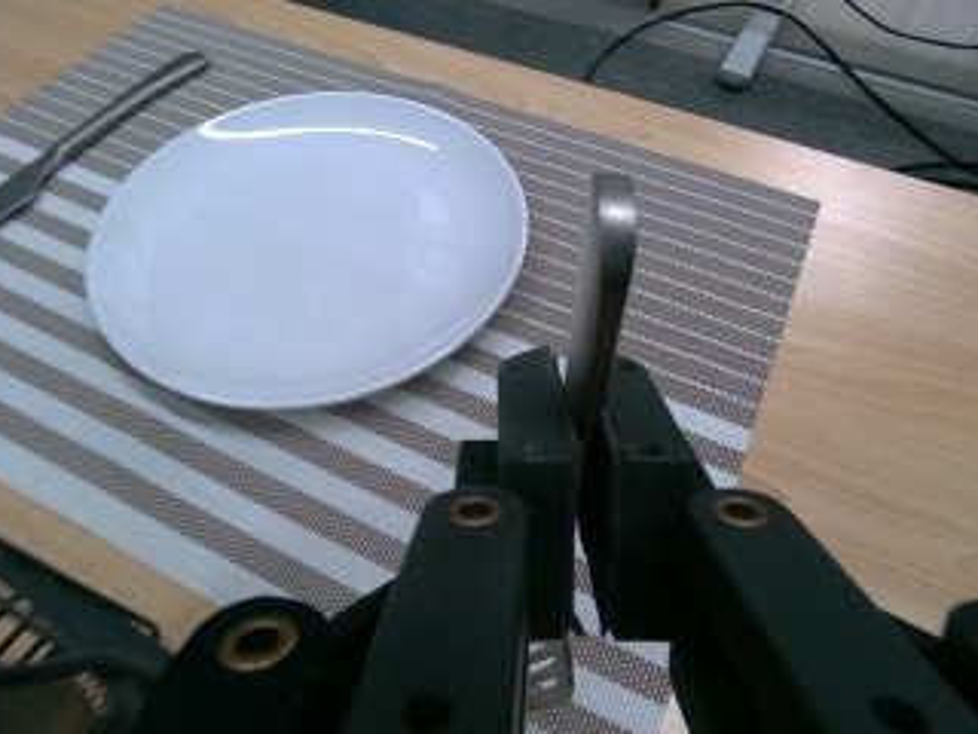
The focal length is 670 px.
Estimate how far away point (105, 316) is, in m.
0.28
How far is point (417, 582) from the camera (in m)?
0.06
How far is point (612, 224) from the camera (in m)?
0.07
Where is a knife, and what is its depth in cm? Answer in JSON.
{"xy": [16, 191], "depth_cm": 34.2}
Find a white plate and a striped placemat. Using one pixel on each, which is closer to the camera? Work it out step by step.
White plate: pixel (307, 255), depth ≈ 31.8 cm
Striped placemat: pixel (264, 503), depth ≈ 25.3 cm
Comparison: 25.3 < 31.8
Closer: striped placemat
